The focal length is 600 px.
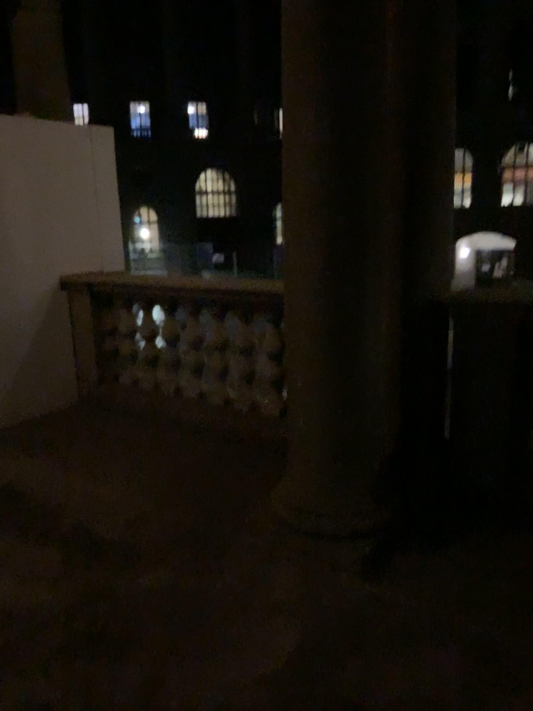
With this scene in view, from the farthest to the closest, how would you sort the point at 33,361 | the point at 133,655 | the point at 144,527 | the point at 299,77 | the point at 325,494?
the point at 33,361 → the point at 144,527 → the point at 325,494 → the point at 299,77 → the point at 133,655

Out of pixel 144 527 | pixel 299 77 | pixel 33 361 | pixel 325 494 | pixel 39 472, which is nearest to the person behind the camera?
pixel 299 77

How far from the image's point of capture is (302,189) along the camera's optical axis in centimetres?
221

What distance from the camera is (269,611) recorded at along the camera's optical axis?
6.95 feet

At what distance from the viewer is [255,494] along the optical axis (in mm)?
3045

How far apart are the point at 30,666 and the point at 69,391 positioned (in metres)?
2.90

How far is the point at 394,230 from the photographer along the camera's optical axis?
105 inches

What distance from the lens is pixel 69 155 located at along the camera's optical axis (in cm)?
434

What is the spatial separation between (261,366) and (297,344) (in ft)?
4.00

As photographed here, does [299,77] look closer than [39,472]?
Yes

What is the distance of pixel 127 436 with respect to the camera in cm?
389

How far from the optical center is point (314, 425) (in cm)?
240

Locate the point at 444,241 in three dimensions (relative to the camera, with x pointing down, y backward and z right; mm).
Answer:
(-498, -2799, 840)

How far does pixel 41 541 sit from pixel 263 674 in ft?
4.24

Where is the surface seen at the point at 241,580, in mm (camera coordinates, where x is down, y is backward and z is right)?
(900, -2305, -92)

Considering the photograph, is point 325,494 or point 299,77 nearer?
point 299,77

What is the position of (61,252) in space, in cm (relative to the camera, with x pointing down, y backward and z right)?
(-70, -440, -151)

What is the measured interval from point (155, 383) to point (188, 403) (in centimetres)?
39

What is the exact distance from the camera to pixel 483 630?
199 cm

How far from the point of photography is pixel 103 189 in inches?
181

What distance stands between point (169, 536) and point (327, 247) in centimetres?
144

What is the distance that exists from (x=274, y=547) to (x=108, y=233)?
3069mm

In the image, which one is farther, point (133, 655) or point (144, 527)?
point (144, 527)
